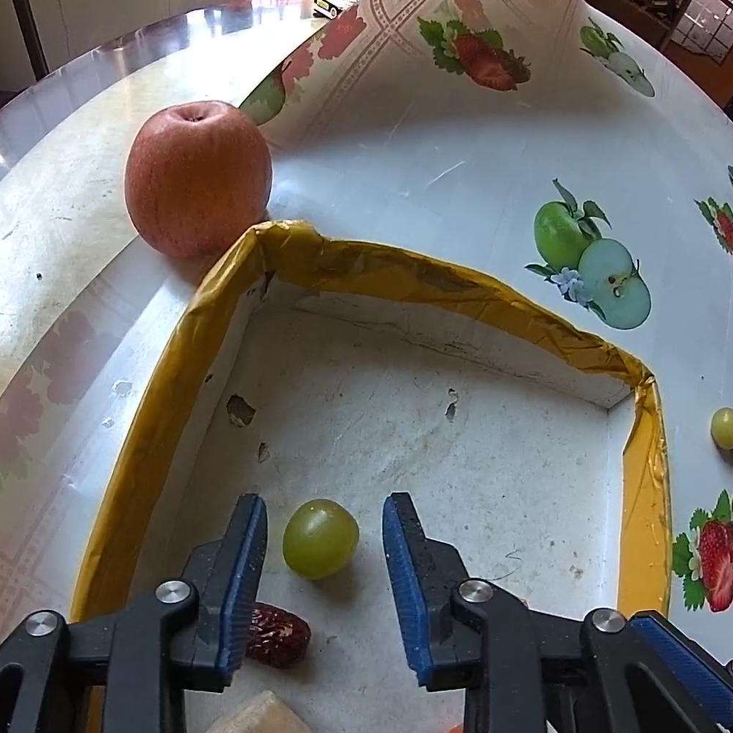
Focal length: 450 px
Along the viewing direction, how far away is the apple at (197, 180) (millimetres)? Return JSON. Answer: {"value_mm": 161}
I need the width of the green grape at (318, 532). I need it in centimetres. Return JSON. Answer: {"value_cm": 2.4}
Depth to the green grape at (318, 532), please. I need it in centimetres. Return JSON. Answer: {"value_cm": 13.9}
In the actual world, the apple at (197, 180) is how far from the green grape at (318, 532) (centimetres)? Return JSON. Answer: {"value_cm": 14.0}
